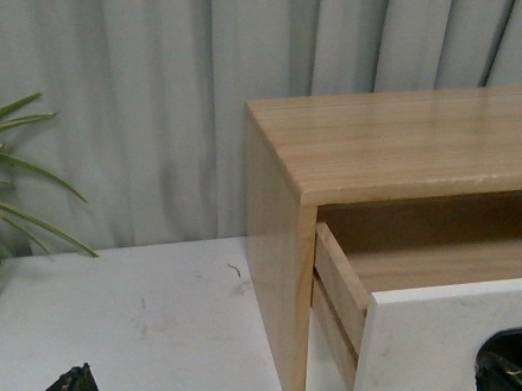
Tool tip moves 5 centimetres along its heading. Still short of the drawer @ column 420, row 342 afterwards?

Yes.

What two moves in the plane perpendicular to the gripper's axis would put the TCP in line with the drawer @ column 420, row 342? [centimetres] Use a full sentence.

In the gripper frame, pointing the fingers straight at the drawer @ column 420, row 342 calls for a shift of 8.4 centimetres right and 8.1 centimetres down.

